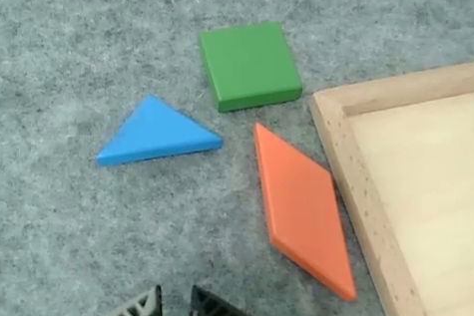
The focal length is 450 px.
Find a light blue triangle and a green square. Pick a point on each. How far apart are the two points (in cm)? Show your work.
Light blue triangle: pixel (159, 134), depth ≈ 16.6 cm
Green square: pixel (250, 66), depth ≈ 17.5 cm
Difference across the image ≈ 4.4 cm
Depth difference = 17.5 - 16.6 = 0.9 cm
Straight-line distance = sqrt(difference across the image^2 + depth difference^2) = sqrt(4.4^2 + 0.9^2) = 4.5 cm
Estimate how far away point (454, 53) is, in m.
0.186
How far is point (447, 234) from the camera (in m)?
0.155
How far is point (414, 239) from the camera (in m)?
0.155
